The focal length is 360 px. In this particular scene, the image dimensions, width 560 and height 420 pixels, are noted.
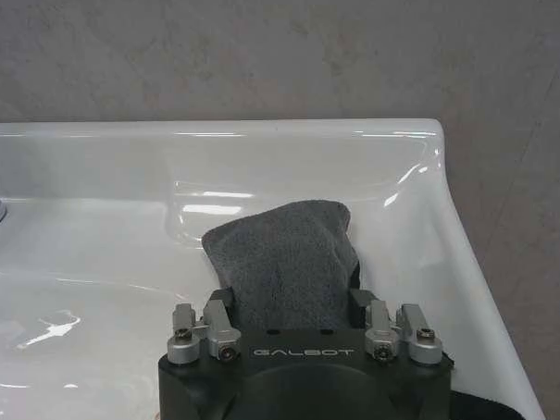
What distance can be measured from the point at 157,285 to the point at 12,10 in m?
0.235

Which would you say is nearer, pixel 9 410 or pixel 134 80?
pixel 9 410

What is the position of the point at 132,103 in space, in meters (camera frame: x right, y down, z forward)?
(-0.125, -0.091, 0.305)

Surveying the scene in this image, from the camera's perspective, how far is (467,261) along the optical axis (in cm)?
20.7

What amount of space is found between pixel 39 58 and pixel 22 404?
0.845ft

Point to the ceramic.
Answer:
[92,222]

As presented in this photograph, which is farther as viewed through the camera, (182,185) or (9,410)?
(182,185)

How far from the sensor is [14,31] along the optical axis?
279mm

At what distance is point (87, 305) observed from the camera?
26.1 centimetres

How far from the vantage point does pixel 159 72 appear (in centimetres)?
28.6

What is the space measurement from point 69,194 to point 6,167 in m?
0.058

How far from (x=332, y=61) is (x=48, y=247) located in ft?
0.900

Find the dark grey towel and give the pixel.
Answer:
(288,253)

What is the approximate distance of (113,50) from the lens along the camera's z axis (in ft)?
0.917

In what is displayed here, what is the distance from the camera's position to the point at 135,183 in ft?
1.037

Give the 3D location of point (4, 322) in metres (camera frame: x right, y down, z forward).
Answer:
(-0.200, 0.082, 0.255)

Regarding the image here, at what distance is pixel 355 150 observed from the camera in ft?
0.913

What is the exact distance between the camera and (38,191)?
333mm
